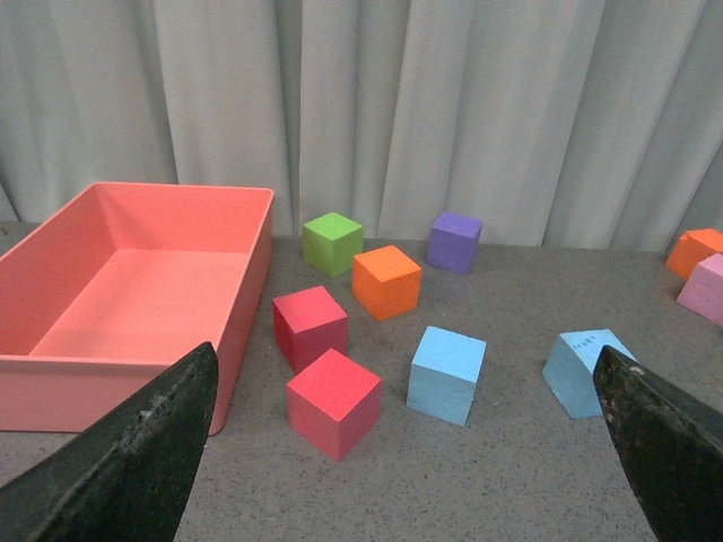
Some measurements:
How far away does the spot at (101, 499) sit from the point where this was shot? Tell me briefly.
The spot at (101, 499) lies at roughly 6.2 centimetres from the camera.
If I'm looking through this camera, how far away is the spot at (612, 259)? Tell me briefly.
From where the picture was taken, the spot at (612, 259) is about 71.7 centimetres away.
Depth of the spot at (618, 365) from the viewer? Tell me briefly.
The spot at (618, 365) sits 9.1 centimetres from the camera.
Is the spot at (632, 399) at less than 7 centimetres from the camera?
no
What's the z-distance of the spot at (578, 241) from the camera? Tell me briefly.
In camera coordinates, the spot at (578, 241) has a depth of 72.6 centimetres.
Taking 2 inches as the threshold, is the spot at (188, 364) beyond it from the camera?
yes
